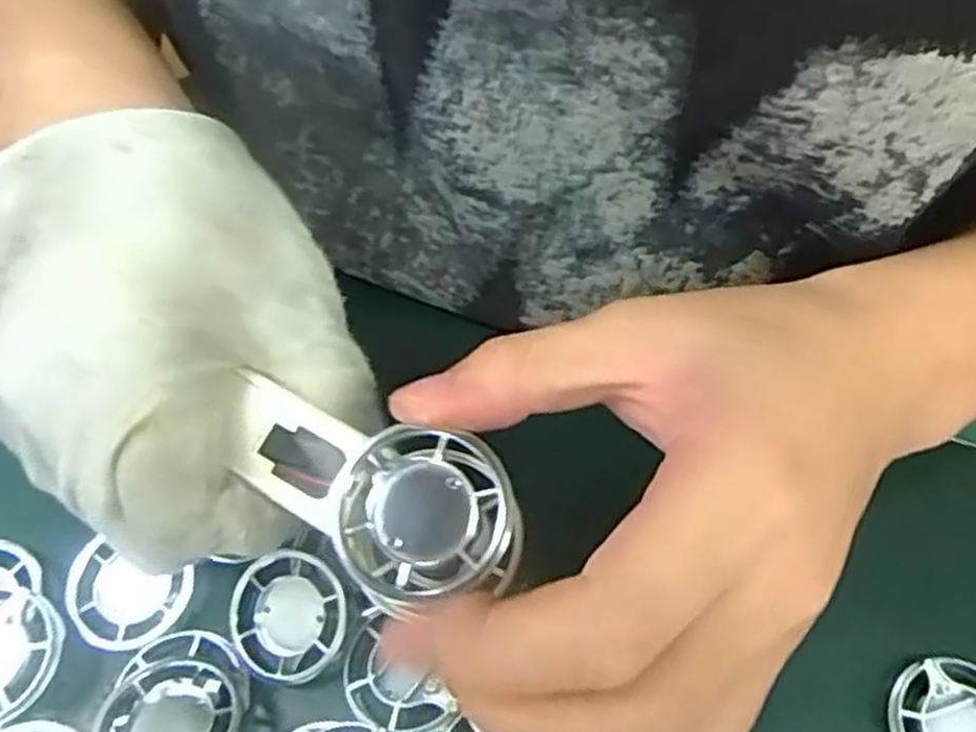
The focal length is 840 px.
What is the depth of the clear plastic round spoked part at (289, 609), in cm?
25.1
